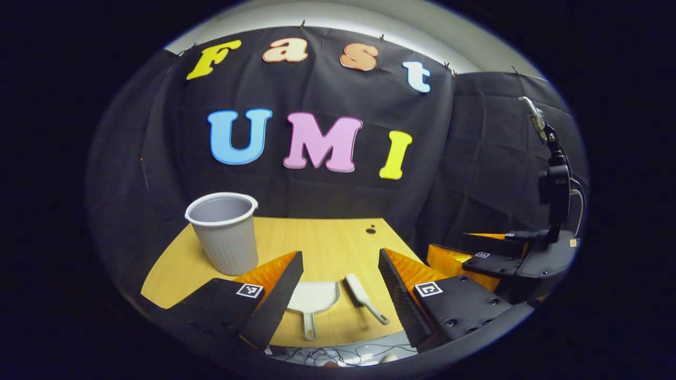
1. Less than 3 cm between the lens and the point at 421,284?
No.
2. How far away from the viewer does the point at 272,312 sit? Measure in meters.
0.067 m.
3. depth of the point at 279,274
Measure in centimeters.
9.9 cm.
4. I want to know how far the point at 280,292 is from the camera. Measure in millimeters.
87 mm.
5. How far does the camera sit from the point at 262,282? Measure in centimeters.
8.5 cm.
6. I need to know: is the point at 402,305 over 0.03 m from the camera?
Yes.
